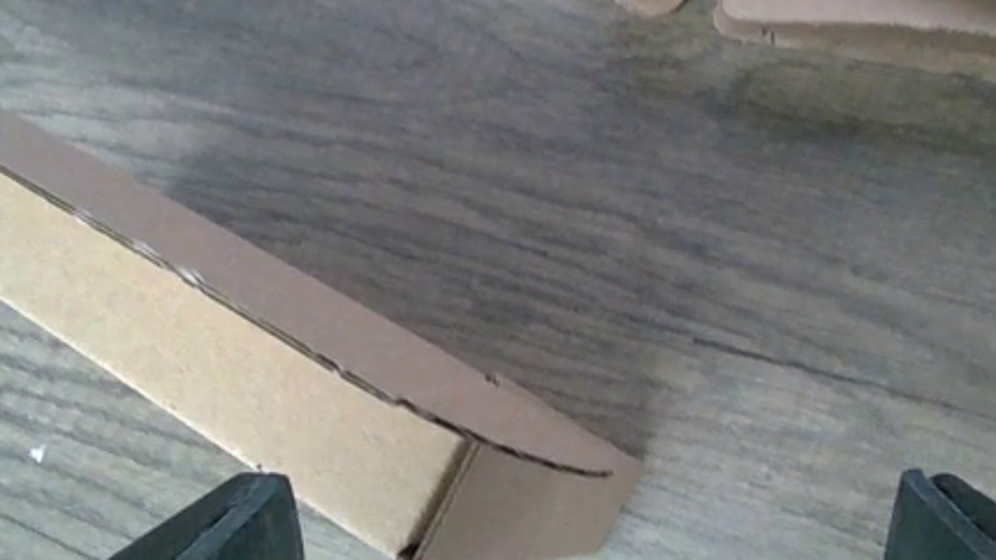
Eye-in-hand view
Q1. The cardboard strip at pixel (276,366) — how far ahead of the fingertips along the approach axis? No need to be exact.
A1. 2 inches

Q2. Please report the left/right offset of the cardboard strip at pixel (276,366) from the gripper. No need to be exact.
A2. Left 2 inches

